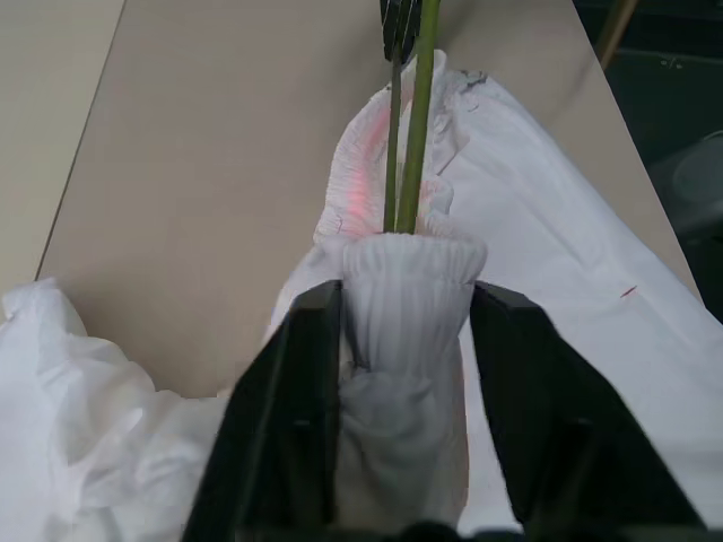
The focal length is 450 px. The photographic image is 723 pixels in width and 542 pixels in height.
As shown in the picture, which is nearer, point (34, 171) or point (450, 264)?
point (450, 264)

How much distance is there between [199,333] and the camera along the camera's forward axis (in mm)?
233

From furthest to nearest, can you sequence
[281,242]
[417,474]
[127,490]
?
[281,242]
[127,490]
[417,474]

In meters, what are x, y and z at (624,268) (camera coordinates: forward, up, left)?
(0.222, 0.001, -0.131)

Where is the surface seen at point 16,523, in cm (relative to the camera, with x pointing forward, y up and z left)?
(18.5, -10.7, 14.7)

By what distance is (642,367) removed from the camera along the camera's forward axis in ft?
0.667

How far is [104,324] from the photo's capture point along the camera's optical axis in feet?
0.797

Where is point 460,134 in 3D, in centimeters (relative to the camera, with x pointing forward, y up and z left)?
(26.6, 8.1, -5.8)

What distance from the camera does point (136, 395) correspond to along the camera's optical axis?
0.193 meters

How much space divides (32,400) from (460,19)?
0.361 metres

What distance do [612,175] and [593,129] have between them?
3.7 centimetres

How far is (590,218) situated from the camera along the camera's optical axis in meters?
0.233

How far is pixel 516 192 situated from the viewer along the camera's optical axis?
25.1 centimetres

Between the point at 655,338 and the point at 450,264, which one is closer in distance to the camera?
the point at 450,264

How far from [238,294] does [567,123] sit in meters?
0.228

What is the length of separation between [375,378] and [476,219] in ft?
0.596

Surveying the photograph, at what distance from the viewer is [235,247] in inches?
10.10

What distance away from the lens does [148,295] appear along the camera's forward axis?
9.75 inches

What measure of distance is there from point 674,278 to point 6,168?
42.5cm

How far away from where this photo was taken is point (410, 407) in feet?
0.272

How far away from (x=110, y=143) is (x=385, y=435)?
31.8 cm

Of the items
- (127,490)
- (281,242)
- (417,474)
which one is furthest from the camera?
(281,242)

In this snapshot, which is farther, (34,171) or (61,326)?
(34,171)
